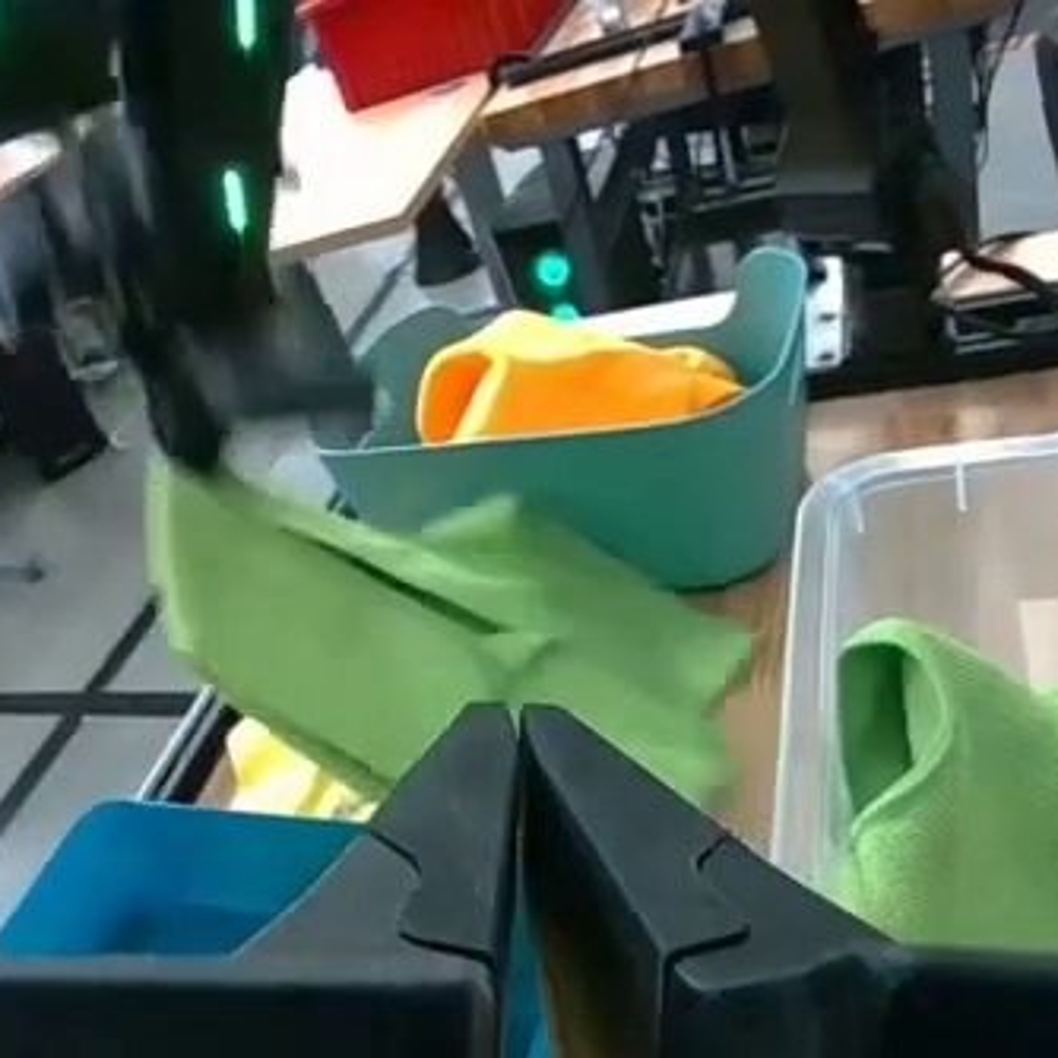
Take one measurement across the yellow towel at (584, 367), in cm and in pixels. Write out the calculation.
Actual size: about 17.8 cm
Opposite edges: (421, 382), (712, 356)
Apparent size = sqrt((712 - 421)^2 + (382 - 356)^2) = 292 px
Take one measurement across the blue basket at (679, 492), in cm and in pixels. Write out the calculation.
Actual size: about 25.1 cm
Opposite edges: (341, 490), (802, 405)
Apparent size = sqrt((802 - 341)^2 + (490 - 405)^2) = 469 px
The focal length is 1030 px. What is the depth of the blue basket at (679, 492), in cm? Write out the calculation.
Depth = focal length * actual size / apparent size = 1030 * 25.1 / 469 = 55.1 cm
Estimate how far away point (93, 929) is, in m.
0.48
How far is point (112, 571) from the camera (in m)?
2.91
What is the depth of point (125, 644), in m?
2.57
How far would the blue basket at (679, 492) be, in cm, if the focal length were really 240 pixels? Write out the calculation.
Depth = focal length * actual size / apparent size = 240 * 25.1 / 469 = 12.8 cm
